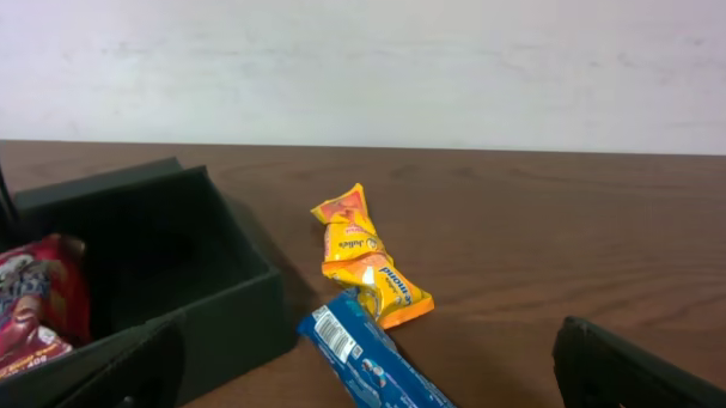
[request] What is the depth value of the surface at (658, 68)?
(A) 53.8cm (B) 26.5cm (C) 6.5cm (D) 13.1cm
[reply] A
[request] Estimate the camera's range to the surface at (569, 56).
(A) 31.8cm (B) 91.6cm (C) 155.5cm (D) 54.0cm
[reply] D
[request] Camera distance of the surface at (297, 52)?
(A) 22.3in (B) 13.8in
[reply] A
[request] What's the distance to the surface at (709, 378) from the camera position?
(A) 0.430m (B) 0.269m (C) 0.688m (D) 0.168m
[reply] B
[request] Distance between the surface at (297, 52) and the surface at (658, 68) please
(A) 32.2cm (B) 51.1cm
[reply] B
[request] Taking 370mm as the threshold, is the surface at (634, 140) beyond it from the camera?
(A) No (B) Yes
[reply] B
